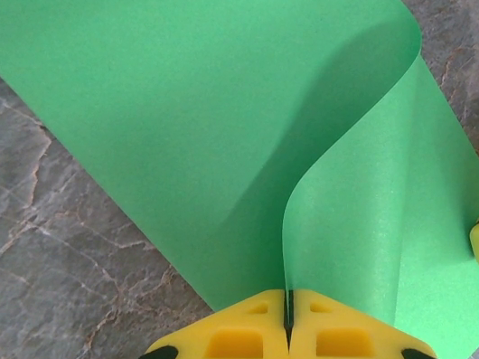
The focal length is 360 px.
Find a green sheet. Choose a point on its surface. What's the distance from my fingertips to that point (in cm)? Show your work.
Where the fingertips would meet: at (288, 308), depth ~ 9.4 cm
Green sheet: at (253, 103), depth ~ 9.5 cm
Ahead = object depth - fingertip depth = 9.5 - 9.4 = 0.1 cm
Right of the fingertips ~ -0.9 cm
Down from the fingertips ~ -5.4 cm
Total distance = sqrt(ahead**2 + right**2 + down**2) = sqrt(0.1**2 + (-0.9)**2 + (-5.4)**2) = 5.5 cm
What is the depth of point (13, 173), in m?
0.08
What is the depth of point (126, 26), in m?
0.08
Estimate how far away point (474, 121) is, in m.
0.12
